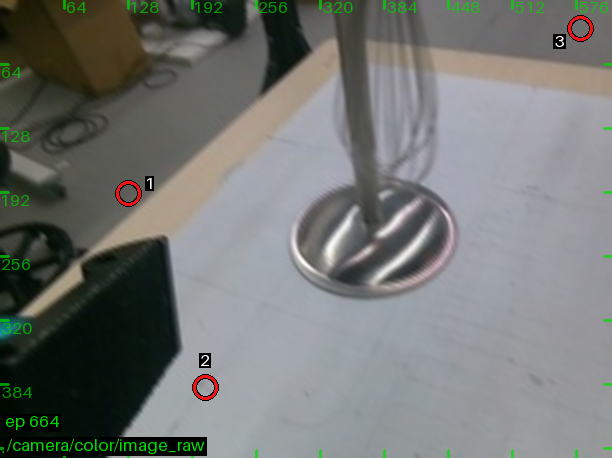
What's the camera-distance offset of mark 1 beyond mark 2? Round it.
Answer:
Approx. 1.30 m
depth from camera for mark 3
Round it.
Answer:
Approx. 1.92 m
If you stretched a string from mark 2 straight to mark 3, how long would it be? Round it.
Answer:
Approx. 2.16 m
